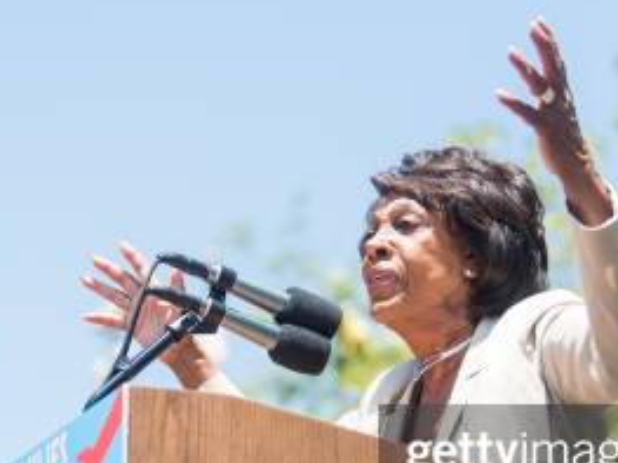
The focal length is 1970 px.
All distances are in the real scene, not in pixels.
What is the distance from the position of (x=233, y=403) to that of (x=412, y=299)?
922mm

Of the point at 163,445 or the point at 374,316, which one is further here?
the point at 374,316

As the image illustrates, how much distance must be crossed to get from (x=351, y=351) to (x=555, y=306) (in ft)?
61.2

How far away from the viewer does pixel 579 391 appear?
134 inches

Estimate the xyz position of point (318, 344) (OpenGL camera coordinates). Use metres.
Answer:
(0.02, -0.20, -3.43)

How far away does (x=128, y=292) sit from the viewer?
13.2 feet

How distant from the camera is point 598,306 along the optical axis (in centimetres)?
321

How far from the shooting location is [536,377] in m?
3.46

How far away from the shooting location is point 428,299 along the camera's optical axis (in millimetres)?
3712

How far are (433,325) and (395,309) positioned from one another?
9 cm

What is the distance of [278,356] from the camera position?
3449 mm

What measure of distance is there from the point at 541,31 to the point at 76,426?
968 millimetres

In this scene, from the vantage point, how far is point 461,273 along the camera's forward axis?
3.73m

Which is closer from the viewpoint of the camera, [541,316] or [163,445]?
[163,445]

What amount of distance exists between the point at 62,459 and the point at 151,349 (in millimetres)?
477

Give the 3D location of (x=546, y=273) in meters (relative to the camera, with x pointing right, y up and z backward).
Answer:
(0.46, -0.08, -3.83)

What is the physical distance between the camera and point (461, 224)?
3.73 metres

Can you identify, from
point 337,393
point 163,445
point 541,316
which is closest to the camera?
point 163,445

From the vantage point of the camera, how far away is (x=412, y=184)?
376 centimetres

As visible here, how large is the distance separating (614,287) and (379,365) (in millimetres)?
18848

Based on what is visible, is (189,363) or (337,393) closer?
(189,363)

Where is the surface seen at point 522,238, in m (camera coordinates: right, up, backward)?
(0.41, -0.01, -3.77)

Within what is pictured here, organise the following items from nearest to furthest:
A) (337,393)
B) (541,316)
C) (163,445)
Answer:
(163,445) < (541,316) < (337,393)
